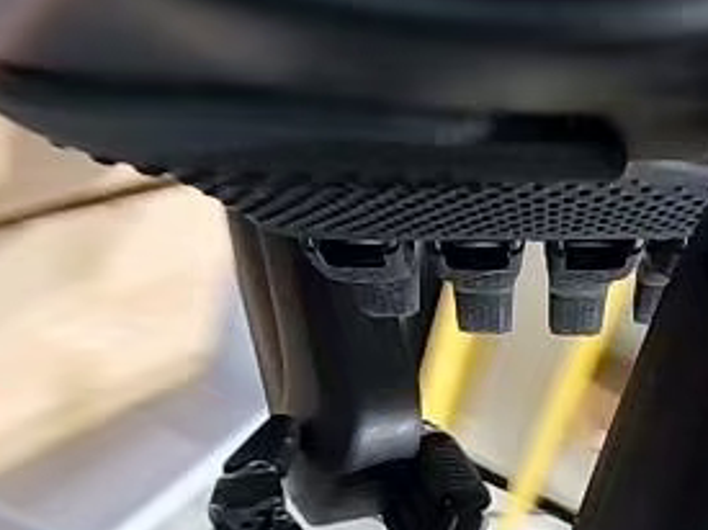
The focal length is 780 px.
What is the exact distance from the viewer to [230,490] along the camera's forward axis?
1.184 ft

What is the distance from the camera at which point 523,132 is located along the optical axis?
67mm

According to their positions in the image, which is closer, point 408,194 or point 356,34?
point 356,34

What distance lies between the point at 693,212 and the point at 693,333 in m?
0.030

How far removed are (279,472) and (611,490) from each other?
1.017 ft

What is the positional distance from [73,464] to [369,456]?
12.53 inches

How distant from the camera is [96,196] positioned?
557mm

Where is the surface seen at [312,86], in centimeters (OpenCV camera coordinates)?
(-0.3, -1.4, 6.8)

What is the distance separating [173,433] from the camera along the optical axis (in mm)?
657

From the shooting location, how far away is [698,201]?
0.083 meters

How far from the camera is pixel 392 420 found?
14.65 inches

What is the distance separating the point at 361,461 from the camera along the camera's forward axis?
369 mm

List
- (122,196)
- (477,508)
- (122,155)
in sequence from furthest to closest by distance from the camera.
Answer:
(122,196), (477,508), (122,155)

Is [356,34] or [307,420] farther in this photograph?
[307,420]

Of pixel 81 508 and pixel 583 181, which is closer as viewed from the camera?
pixel 583 181

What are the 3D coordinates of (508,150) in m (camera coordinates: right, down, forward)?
(0.013, -0.010, 0.068)

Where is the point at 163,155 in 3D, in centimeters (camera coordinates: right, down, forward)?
(-1.7, -1.0, 8.1)

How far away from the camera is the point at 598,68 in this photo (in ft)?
0.190

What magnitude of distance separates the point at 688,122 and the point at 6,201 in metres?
0.488

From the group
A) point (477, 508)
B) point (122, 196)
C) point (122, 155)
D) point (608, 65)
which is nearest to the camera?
point (608, 65)

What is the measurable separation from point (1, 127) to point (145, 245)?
0.156 meters

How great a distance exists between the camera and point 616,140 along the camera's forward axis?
0.066m

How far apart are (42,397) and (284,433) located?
0.938ft
